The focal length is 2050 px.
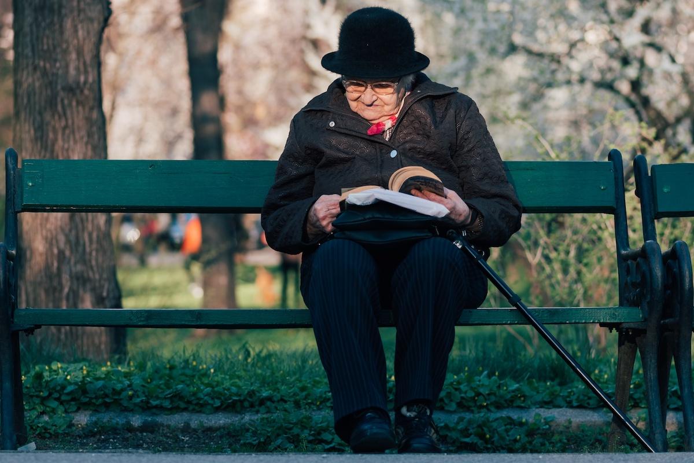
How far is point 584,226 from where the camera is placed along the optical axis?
12.8m

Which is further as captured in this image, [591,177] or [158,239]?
[158,239]

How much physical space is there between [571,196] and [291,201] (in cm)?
143

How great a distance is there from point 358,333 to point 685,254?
4.20ft

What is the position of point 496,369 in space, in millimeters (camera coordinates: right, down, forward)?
(702, 648, 9641)

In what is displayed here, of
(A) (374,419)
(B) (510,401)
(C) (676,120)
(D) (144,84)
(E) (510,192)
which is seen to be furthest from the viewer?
(D) (144,84)

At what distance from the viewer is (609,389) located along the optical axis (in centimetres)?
897

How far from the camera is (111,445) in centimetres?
809

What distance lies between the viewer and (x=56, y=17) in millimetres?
10758

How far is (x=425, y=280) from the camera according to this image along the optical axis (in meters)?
6.27

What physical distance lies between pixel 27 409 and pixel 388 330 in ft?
34.0

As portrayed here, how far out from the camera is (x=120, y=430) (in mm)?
8320

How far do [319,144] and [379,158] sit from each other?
22 centimetres

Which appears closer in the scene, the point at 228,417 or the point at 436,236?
the point at 436,236

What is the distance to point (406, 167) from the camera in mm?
7004

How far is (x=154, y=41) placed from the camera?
1201 inches

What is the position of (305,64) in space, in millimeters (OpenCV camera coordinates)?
(-1034, -4113, 50594)

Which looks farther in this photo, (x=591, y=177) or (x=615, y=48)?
(x=615, y=48)

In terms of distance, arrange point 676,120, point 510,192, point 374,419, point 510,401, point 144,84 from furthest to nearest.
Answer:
point 144,84, point 676,120, point 510,401, point 510,192, point 374,419

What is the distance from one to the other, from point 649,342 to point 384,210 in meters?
1.16

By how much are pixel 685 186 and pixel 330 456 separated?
2.89 m

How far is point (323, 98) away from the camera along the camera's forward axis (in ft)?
24.9

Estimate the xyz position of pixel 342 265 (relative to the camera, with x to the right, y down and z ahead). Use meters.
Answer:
(-0.01, 0.10, 6.26)
